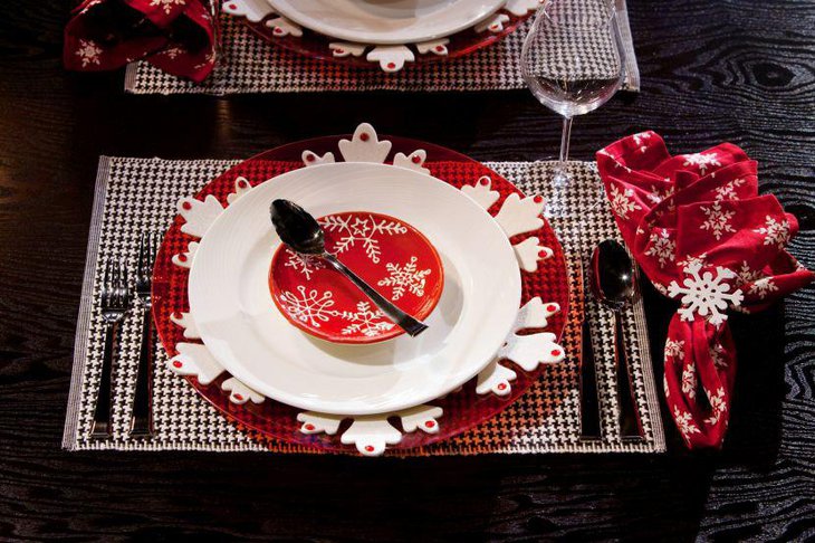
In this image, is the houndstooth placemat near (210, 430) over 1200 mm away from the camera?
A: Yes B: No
B
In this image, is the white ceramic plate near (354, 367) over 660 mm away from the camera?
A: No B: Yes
B
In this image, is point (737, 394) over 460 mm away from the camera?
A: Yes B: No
A
